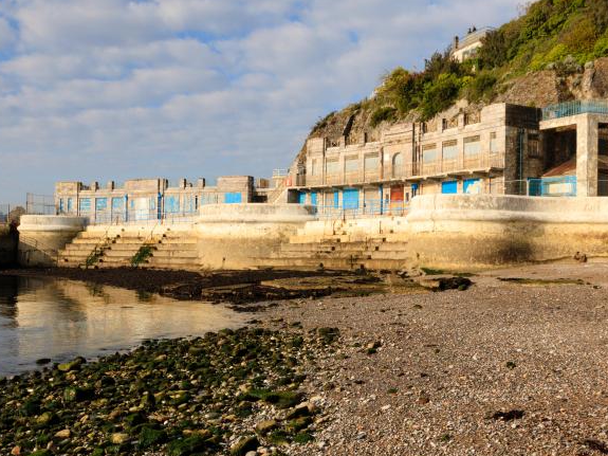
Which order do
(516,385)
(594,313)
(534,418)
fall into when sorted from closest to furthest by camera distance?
(534,418), (516,385), (594,313)

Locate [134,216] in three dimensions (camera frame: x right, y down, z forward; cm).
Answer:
(-1840, -124, 6208)

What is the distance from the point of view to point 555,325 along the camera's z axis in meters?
11.4

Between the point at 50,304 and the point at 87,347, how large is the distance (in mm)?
9659

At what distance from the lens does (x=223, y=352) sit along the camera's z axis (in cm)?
1093

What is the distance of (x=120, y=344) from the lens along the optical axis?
501 inches

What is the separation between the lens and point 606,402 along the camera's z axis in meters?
6.27

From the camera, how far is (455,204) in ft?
86.0

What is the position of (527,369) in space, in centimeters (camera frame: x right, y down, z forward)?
(299, 192, 795)

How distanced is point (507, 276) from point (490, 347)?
547 inches

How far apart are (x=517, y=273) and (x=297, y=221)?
13088 mm

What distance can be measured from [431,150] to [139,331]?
112 ft

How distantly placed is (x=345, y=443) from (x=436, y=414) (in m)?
1.19

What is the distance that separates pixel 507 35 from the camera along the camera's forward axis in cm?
5504

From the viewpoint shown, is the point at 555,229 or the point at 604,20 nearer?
the point at 555,229

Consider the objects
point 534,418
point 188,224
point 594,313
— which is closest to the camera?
point 534,418

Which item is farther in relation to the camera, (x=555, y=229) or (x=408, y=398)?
(x=555, y=229)

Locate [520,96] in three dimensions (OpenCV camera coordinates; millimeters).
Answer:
(15856, -9602, 43900)

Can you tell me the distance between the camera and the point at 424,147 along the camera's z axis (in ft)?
148

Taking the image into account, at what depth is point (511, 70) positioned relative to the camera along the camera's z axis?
49637 millimetres

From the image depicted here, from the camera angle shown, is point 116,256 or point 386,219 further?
point 116,256

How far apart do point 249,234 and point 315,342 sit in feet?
70.1

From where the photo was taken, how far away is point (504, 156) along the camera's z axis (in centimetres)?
3892
